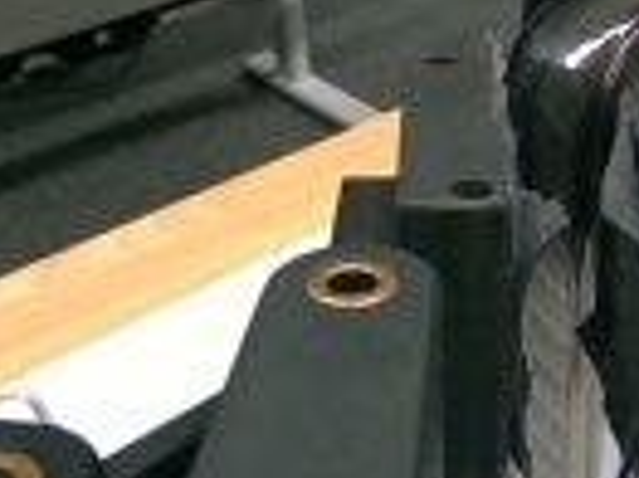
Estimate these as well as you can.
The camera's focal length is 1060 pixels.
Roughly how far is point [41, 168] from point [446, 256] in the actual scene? ~1.91 m.
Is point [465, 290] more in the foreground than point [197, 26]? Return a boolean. True
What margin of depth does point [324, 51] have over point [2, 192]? ~0.30 m.
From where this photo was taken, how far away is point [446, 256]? ~0.09 m.
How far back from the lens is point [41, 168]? ~1.93 m.
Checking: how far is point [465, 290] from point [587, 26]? ~0.03 m.
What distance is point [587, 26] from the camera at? ~0.10 m.
